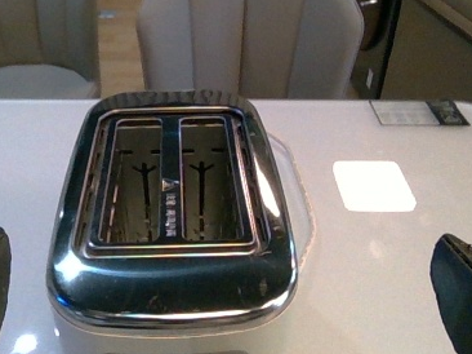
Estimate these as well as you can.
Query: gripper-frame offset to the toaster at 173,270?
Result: 1.1 centimetres to the left, 14.5 centimetres down, 14.1 centimetres forward
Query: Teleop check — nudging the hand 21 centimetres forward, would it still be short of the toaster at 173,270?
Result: no
